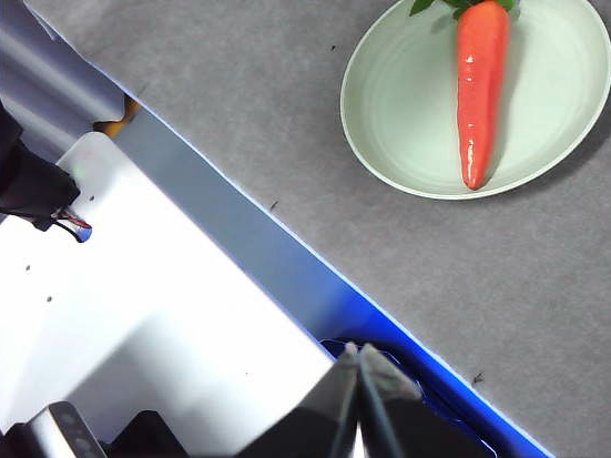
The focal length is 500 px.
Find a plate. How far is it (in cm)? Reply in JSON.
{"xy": [399, 85], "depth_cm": 42.2}
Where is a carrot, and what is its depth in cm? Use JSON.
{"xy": [482, 21], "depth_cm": 36.5}
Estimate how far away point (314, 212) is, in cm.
41.1
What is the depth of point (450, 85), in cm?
40.5
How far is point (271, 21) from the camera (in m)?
0.493
